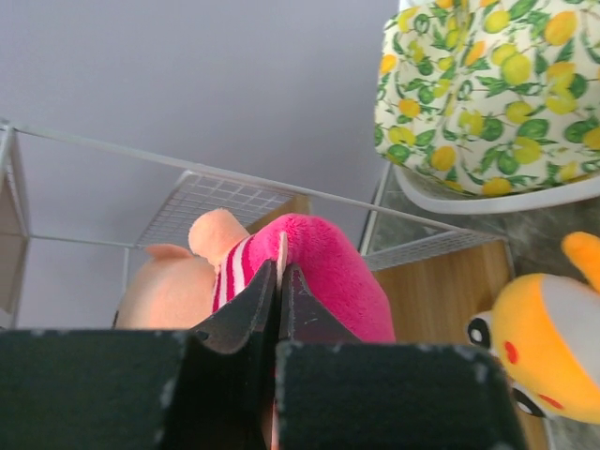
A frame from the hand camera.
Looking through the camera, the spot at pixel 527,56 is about 0.291 meters away.
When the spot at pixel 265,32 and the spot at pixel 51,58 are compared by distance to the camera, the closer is the spot at pixel 51,58.
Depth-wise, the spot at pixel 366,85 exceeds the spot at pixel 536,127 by 0.177 meters.
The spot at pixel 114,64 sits 0.336 meters from the camera.
